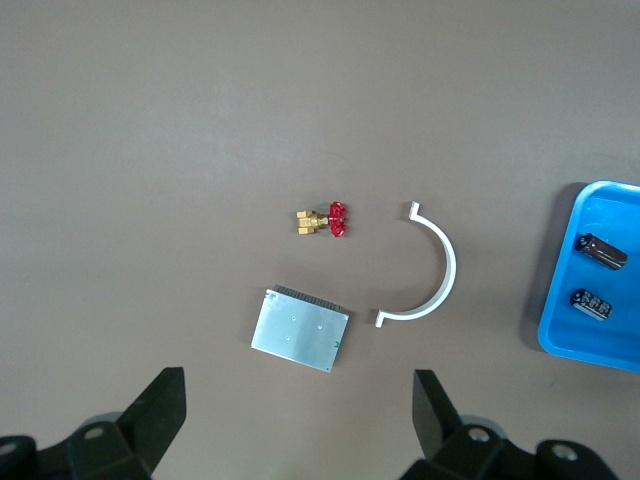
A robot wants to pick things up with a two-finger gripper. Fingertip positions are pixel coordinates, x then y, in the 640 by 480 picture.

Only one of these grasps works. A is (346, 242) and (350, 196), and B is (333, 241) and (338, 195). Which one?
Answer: B

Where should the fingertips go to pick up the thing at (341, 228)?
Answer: [[324, 218], [351, 218]]

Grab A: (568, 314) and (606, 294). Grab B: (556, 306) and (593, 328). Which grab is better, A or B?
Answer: A

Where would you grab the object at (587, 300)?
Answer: [[575, 315], [596, 288]]

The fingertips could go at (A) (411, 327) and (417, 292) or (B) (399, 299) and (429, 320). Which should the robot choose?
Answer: A

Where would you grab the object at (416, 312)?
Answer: [[436, 275], [456, 281]]

